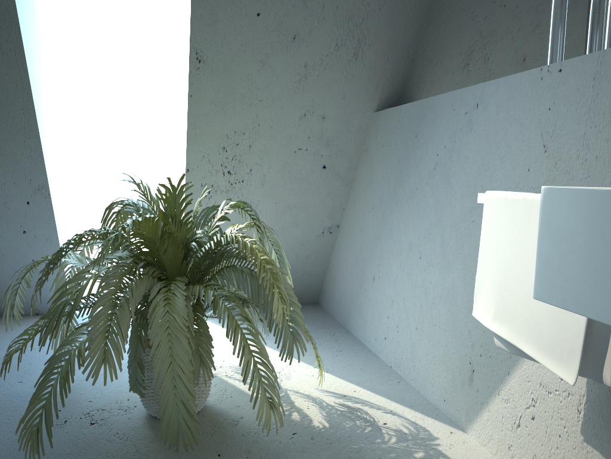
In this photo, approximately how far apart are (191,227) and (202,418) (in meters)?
0.71

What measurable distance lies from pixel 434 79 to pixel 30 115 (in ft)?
5.96

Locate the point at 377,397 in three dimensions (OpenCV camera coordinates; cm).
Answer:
(30, 69, 217)

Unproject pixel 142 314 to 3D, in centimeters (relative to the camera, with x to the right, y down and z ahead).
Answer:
(-54, 28, 176)

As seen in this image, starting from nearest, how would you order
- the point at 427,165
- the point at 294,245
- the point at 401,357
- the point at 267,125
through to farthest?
1. the point at 427,165
2. the point at 401,357
3. the point at 267,125
4. the point at 294,245

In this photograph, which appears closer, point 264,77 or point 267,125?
point 264,77

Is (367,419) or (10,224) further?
(10,224)

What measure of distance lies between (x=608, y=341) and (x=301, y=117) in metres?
1.88

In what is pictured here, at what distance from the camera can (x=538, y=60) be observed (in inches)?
67.0

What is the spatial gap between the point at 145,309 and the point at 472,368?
114 centimetres

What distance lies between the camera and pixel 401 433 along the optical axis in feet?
6.16

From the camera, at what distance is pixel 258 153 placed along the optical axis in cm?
275

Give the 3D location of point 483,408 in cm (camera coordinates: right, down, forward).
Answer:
(60, 61, 179)

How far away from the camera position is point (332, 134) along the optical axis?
2.76 metres

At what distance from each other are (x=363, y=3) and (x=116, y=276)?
5.15 feet

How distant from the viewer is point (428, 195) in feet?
7.09

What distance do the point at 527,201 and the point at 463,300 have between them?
725 millimetres

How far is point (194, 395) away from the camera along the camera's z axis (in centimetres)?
153

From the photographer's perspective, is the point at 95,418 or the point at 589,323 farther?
the point at 95,418

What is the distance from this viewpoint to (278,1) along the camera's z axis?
2244mm

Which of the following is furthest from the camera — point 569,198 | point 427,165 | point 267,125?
point 267,125

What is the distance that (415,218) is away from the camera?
2.27m

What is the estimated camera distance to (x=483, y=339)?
5.89 feet
